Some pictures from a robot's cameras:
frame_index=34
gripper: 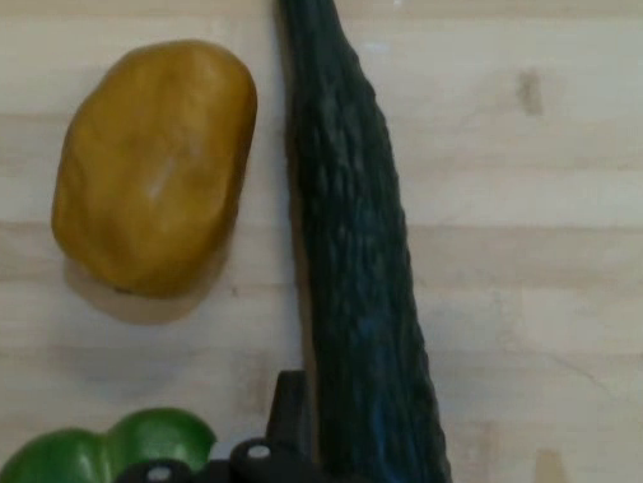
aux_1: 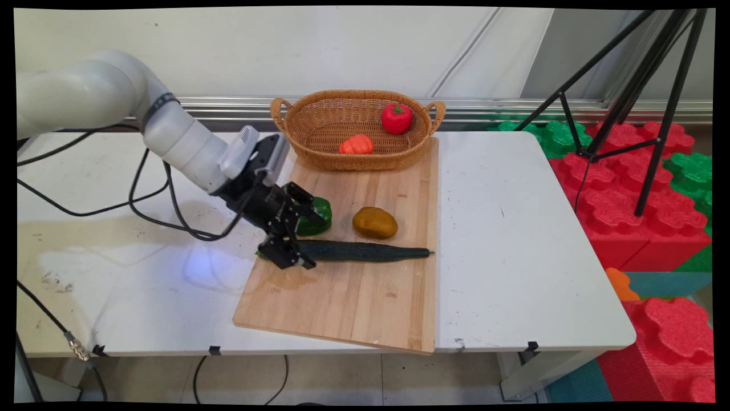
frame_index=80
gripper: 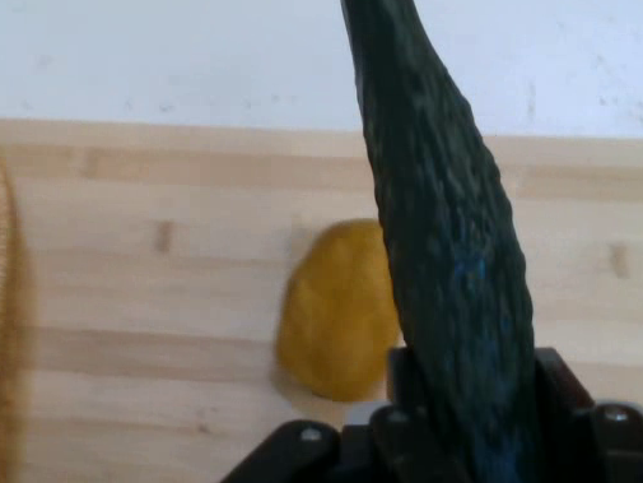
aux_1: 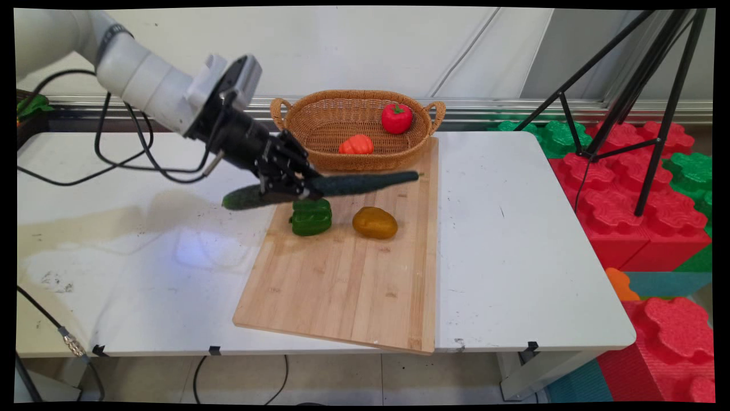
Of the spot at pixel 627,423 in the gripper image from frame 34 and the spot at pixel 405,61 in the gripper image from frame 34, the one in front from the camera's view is the spot at pixel 627,423 in the gripper image from frame 34.
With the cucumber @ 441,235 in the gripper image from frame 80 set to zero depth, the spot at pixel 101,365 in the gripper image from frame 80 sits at 24 cm.
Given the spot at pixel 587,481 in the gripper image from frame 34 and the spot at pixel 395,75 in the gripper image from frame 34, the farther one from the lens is the spot at pixel 395,75 in the gripper image from frame 34.
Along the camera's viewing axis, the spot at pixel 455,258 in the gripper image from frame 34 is 28 cm out.
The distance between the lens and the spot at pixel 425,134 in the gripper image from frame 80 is 17 cm.
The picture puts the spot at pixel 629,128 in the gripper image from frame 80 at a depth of 46 cm.
